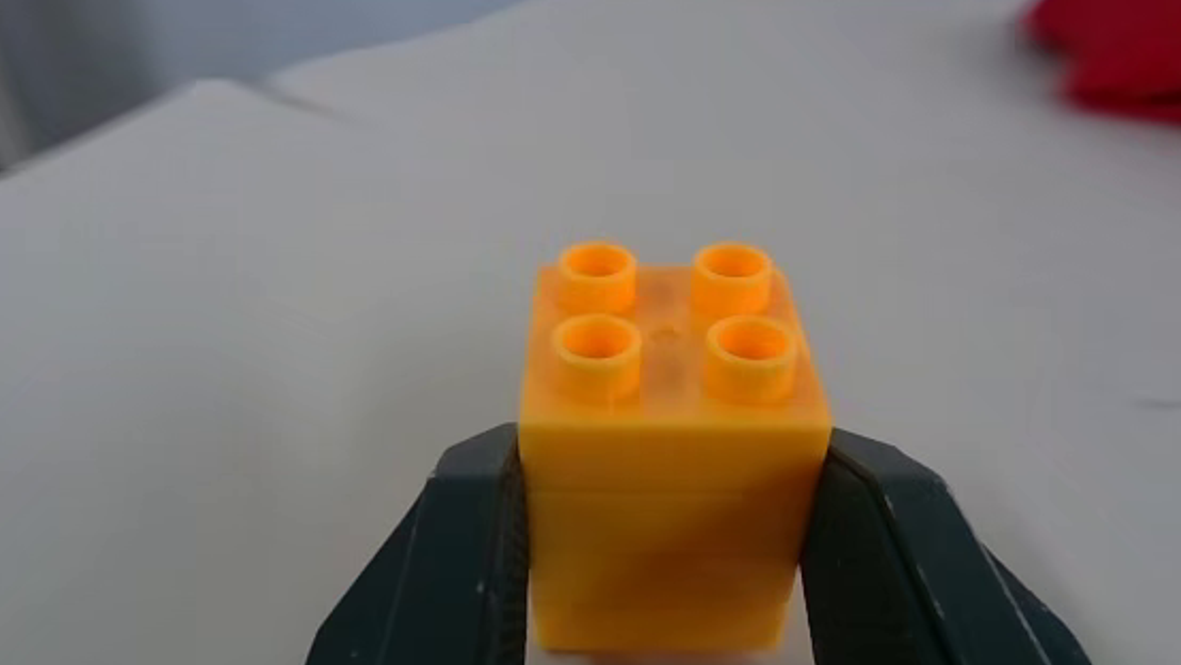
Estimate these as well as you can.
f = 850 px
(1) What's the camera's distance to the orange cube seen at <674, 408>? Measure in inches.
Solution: It's 3.4 in away.
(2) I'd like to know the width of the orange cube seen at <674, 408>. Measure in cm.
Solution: Roughly 3.1 cm.
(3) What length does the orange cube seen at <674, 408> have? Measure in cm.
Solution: around 4.7 cm
